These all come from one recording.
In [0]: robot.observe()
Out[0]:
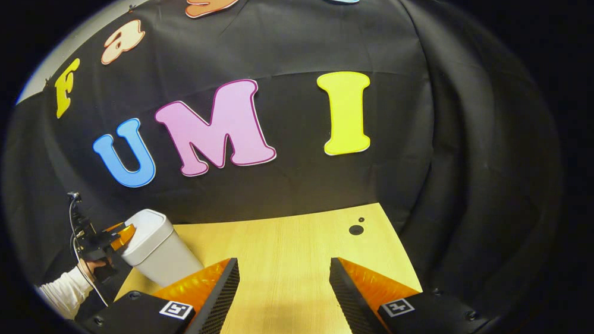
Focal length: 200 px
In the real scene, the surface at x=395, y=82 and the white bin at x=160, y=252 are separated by 0.908 m, point to point.
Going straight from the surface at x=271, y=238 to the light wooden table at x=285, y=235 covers 0.053 m.
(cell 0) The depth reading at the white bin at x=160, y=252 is 0.377 m.
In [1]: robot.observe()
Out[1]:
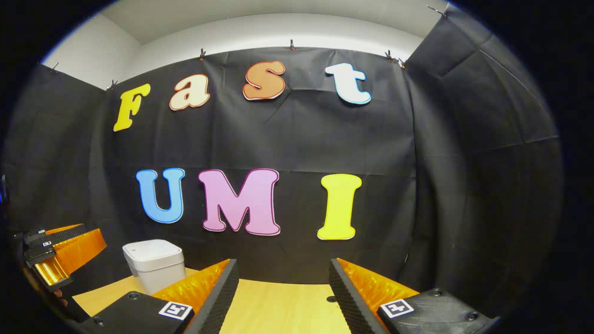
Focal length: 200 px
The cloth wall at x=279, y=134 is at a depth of 0.767 m.
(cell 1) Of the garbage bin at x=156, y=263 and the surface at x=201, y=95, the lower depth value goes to the garbage bin at x=156, y=263.
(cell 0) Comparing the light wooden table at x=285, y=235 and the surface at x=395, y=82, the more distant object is the light wooden table at x=285, y=235.
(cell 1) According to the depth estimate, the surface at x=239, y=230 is 0.753 m from the camera.
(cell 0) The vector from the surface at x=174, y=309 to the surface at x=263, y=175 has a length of 0.608 m.
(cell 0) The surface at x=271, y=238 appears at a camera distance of 0.658 m.
